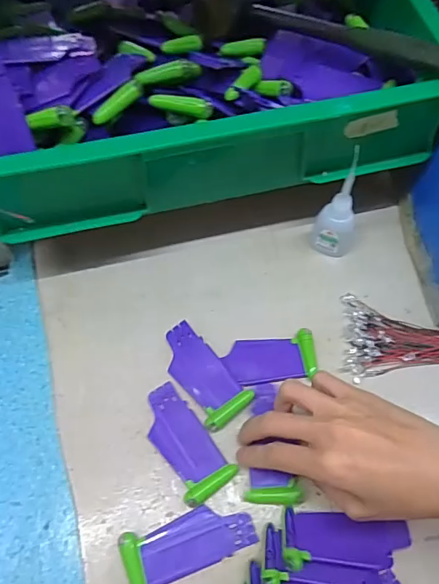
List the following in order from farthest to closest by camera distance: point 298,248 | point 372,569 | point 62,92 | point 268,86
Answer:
point 298,248
point 268,86
point 62,92
point 372,569

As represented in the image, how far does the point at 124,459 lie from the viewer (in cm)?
34.2

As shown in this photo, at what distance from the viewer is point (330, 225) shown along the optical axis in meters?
0.391

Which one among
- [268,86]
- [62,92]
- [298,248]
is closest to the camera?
[62,92]

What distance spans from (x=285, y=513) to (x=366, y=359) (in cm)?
13.6

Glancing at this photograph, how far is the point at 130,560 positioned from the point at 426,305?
0.310 metres

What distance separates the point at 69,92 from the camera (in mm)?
339

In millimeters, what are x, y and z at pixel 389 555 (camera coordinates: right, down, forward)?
(119, 184, 299)

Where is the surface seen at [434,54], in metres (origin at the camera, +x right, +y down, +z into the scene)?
(0.147, -0.162, 0.319)

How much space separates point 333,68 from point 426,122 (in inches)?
3.42

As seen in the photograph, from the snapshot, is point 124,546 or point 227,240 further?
point 227,240

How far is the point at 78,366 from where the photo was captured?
1.231 ft

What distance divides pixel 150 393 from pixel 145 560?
11.9 cm

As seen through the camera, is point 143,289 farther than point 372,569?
Yes

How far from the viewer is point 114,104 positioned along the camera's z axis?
338 millimetres

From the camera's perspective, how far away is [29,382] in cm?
37.1

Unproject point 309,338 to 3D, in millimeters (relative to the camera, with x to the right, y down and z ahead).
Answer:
(75, 39, 376)

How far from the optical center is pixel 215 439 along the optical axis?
0.345 meters

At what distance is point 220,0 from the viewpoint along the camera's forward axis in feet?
1.319

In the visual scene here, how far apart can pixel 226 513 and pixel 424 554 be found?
14.4cm

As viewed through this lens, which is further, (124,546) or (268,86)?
(268,86)

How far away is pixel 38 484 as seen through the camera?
334 millimetres

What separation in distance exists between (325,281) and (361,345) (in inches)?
2.73
